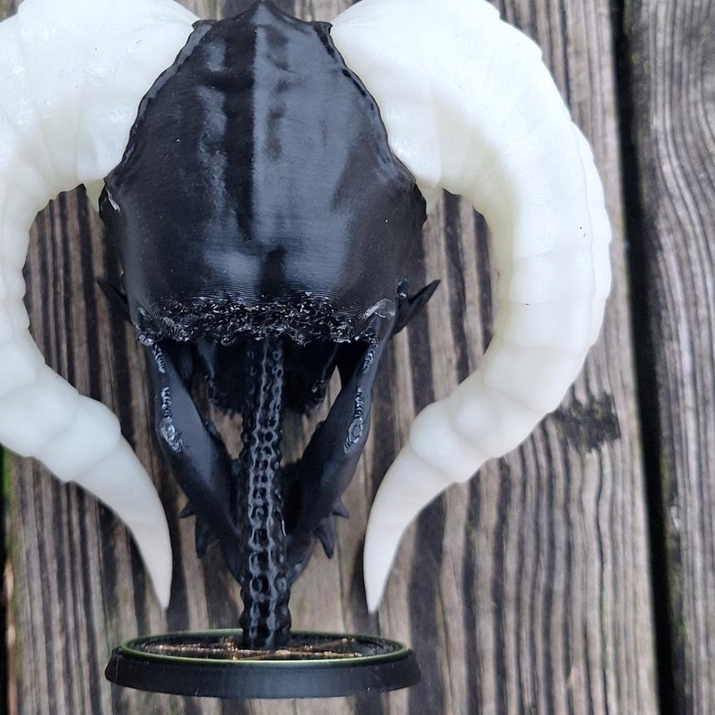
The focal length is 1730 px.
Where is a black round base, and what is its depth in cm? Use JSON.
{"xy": [261, 667], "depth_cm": 30.9}
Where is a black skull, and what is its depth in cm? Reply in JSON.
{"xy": [264, 282], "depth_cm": 32.3}
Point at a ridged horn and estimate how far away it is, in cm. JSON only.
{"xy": [523, 201], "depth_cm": 35.6}
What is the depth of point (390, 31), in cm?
35.3
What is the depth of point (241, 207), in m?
0.324
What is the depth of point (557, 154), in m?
0.354
